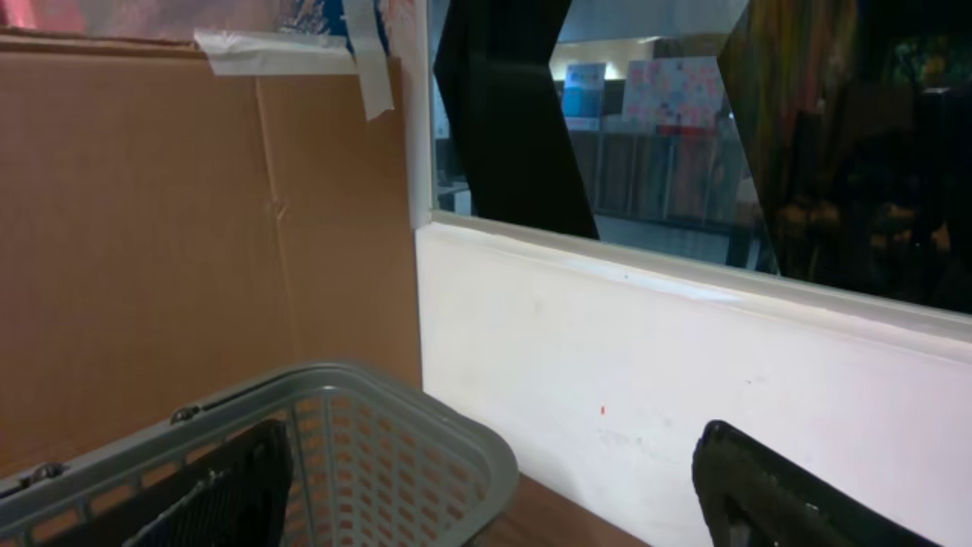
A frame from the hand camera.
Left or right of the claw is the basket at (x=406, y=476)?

Left!

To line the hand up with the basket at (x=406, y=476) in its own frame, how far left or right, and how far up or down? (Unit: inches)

It's 3.3in left and 12.8in down.

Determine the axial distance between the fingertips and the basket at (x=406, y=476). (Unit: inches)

Roughly 11.1in ahead of the tips.

